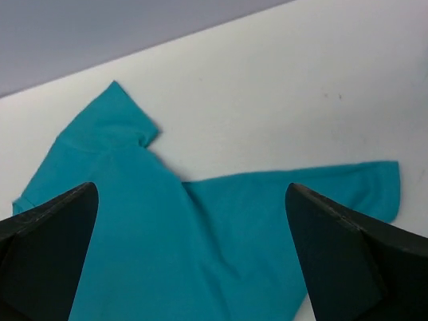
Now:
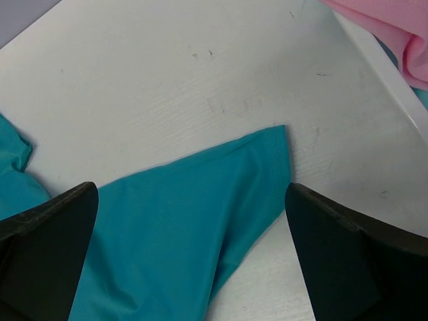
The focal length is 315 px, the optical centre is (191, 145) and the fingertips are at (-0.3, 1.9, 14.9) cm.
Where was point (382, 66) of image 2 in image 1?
out of view
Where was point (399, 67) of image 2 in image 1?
out of view
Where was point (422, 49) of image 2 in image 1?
out of view
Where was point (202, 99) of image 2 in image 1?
[326, 129]
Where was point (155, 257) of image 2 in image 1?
[264, 241]
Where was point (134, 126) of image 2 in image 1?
[261, 135]
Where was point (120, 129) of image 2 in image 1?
[248, 135]
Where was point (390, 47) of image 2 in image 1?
out of view
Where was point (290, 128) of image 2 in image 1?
[401, 165]
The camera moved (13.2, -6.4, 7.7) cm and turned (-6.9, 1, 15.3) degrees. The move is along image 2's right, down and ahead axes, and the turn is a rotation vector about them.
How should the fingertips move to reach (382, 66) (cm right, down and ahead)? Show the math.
In image 1: out of view, so can't triangulate
Estimated depth ≈ 16.1 cm
Right of the camera ≈ 9.9 cm
Down from the camera ≈ -4.1 cm
Offset = (right, down, depth) - fingertips = (9.9, -4.1, 16.1) - (-0.3, 1.9, 14.9) = (10.2, -6.0, 1.2) cm
Between the fingers? no
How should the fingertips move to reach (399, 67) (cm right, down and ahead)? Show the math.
In image 1: out of view, so can't triangulate
Estimated depth ≈ 17.6 cm
Right of the camera ≈ 11.8 cm
Down from the camera ≈ -4.4 cm
Offset = (right, down, depth) - fingertips = (11.8, -4.4, 17.6) - (-0.3, 1.9, 14.9) = (12.1, -6.3, 2.7) cm
Between the fingers? no
